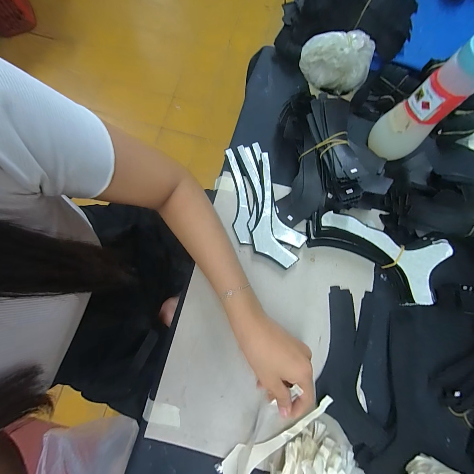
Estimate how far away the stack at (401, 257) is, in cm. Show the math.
Endpoints: (319, 218), (452, 254)
Physical span ≈ 20.4 cm
Apparent span = √((452 - 319)² + (254 - 218)²) = 138 px
Focal length ≈ 240 px
Depth = focal length · physical span / apparent span = 240 · 20.4 / 138 = 35.5 cm
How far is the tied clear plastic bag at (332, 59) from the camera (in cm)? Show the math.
Endpoints: (298, 62), (371, 62)
Physical span ≈ 12.3 cm
Apparent span = 371 - 298 = 73 px
Depth = focal length · physical span / apparent span = 240 · 12.3 / 73 = 40.4 cm
